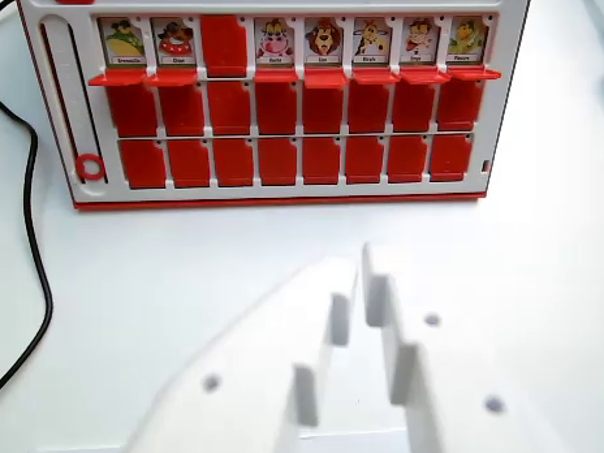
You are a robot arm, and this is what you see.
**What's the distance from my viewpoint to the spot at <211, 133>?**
Estimated at 0.307 metres.

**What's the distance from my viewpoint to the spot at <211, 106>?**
Estimated at 0.297 metres.

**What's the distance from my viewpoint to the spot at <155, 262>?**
Estimated at 0.327 metres.

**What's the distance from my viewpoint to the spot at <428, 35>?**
Estimated at 0.287 metres.

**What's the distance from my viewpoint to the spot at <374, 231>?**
Estimated at 0.340 metres.

